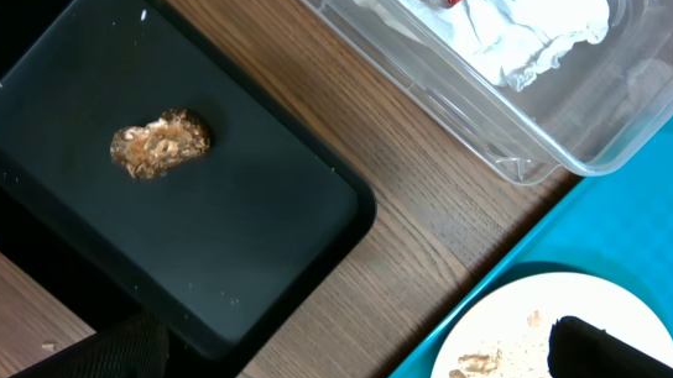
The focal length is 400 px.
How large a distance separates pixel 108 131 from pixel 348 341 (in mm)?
233

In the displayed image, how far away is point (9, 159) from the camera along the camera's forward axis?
29.8cm

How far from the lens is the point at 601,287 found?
281 millimetres

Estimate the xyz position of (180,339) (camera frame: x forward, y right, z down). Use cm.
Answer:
(29.7, -11.3, 10.9)

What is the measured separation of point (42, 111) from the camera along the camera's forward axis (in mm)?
297

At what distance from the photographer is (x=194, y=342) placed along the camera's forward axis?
0.299 m

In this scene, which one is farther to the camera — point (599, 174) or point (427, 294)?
point (427, 294)

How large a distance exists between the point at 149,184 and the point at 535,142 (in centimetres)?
25.9

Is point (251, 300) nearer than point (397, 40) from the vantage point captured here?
No

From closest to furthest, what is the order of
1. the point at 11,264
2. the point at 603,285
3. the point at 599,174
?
the point at 599,174 < the point at 603,285 < the point at 11,264

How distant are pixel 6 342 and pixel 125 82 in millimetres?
207

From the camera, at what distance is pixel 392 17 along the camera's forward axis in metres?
0.215

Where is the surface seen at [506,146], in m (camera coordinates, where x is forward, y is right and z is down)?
(0.275, 0.119, -0.030)

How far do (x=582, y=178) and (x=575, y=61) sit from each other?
88 millimetres

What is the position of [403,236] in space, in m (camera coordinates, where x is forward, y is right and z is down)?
(0.299, 0.051, 0.036)

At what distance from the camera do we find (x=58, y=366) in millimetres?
67

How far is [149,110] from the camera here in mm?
296

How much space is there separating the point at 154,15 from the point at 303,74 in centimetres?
11.5

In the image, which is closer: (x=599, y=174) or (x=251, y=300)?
(x=599, y=174)

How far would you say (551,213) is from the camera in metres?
0.281

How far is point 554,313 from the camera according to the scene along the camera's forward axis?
0.289 m

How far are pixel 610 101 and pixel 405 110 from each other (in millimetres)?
154

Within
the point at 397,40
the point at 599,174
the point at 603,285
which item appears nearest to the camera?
the point at 599,174
